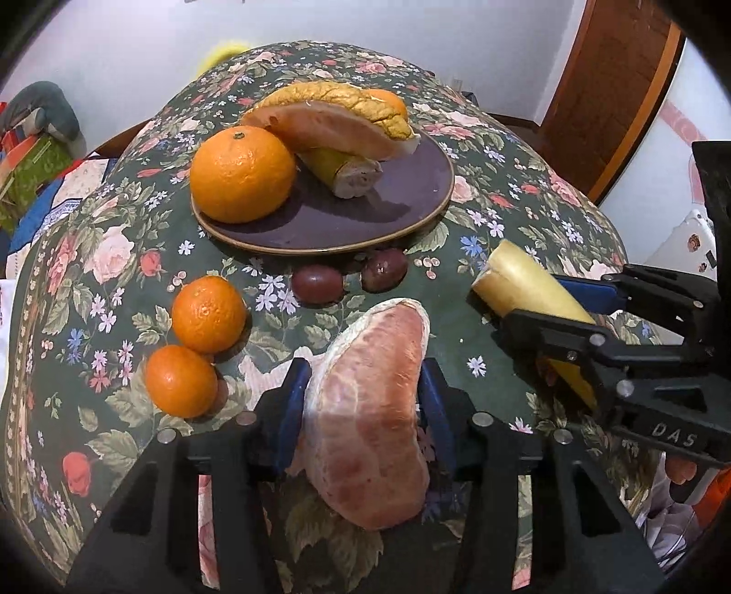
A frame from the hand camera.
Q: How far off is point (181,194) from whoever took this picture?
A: 17.2 centimetres
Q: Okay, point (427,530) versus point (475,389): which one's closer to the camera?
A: Point (427,530)
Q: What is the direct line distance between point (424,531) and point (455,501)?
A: 1.9 centimetres
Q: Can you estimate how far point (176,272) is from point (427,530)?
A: 18.4 centimetres
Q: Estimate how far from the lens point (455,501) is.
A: 8.9 centimetres
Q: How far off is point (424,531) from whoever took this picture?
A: 8.1 centimetres
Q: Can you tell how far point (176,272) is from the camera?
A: 13.9 centimetres
